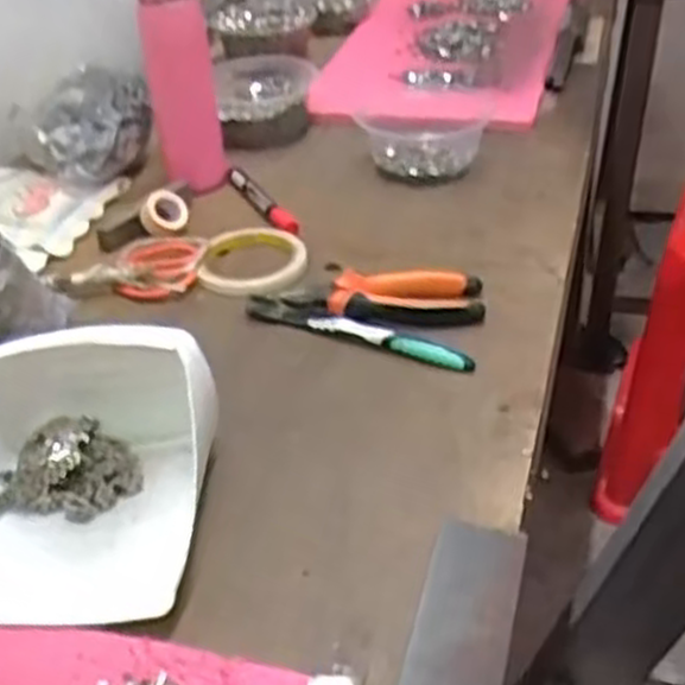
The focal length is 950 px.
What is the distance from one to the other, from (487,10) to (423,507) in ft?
3.071

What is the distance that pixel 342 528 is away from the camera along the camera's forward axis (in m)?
0.558

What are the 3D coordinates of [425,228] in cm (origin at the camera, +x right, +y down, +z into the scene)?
(7.1, -9.8, 82.1)

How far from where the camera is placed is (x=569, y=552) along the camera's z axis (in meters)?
1.474

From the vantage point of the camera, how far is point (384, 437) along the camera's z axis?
0.618 metres

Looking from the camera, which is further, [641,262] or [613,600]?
[641,262]

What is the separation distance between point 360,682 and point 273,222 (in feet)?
1.549

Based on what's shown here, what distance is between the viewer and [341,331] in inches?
27.78

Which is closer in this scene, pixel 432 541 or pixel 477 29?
pixel 432 541

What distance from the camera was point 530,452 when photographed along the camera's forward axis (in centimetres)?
60.4

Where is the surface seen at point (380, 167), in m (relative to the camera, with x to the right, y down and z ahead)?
(0.037, -0.170, 0.927)

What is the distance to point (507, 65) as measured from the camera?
110.2 cm

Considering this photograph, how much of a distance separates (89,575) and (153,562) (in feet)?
0.124

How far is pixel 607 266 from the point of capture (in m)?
2.005

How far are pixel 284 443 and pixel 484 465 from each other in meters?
0.129

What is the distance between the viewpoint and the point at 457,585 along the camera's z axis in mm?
516

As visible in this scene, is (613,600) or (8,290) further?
(613,600)

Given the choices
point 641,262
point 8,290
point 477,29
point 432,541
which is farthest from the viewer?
point 641,262

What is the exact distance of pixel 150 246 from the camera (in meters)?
0.805

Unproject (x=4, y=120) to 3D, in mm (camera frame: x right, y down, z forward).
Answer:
(-361, -237, 992)

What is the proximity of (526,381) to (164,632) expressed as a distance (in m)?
0.298

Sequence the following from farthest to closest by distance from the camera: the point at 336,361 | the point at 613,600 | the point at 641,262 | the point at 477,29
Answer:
1. the point at 641,262
2. the point at 477,29
3. the point at 613,600
4. the point at 336,361

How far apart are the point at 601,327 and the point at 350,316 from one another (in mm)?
1116
